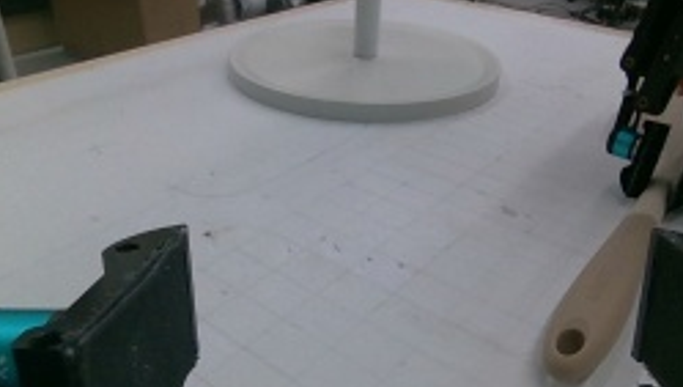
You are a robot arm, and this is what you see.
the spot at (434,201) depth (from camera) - 30.2 centimeters
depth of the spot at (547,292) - 24.1 centimeters
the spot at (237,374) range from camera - 20.1 centimeters
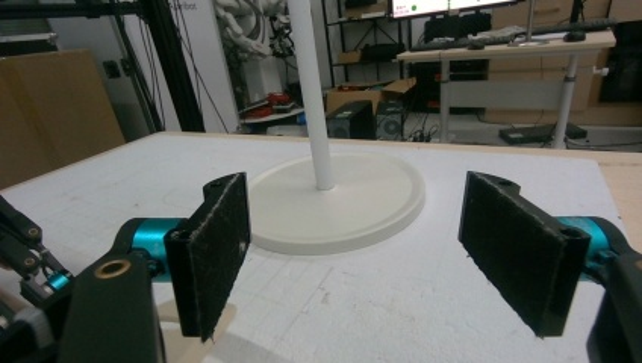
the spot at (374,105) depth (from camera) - 254.0 centimeters
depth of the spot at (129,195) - 44.7 centimeters
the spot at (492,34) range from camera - 157.9 centimeters
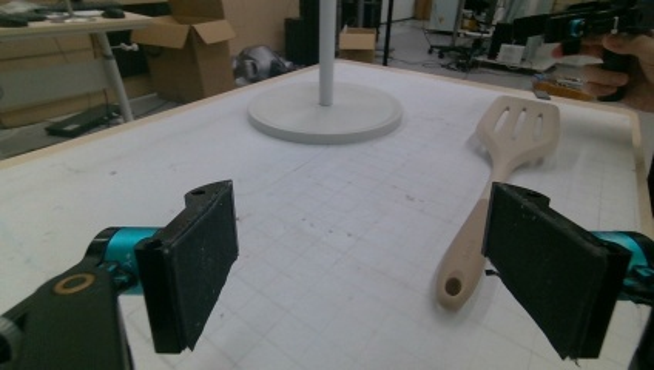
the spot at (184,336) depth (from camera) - 7.0 centimeters
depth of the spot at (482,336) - 18.2 centimeters
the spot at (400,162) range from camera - 34.4 centimeters
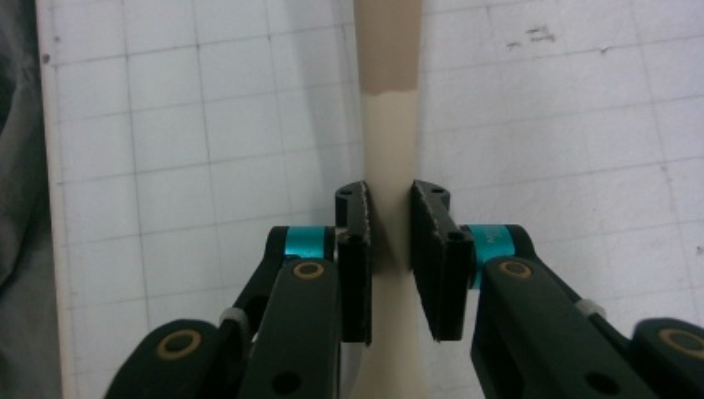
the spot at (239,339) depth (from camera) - 6.0 centimeters
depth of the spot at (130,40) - 11.7 centimeters
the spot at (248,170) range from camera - 11.4 centimeters
